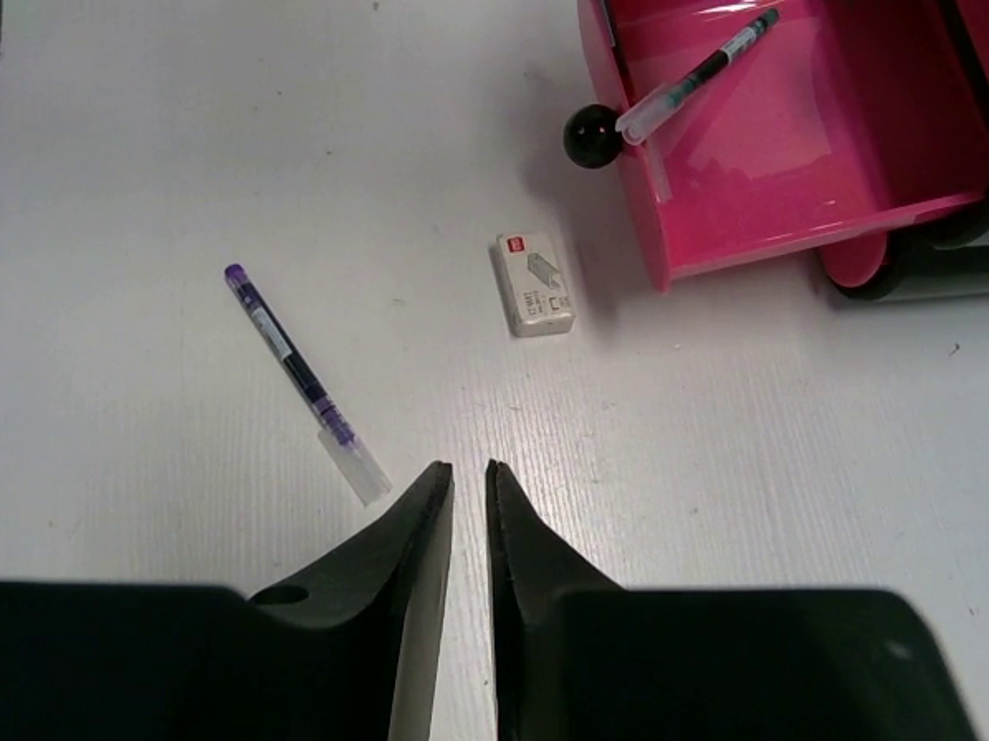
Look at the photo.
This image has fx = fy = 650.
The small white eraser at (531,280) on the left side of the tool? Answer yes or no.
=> No.
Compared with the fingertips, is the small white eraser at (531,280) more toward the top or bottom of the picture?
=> Top.
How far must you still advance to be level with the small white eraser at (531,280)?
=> 18.5 centimeters.
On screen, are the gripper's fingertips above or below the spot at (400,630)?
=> Above.
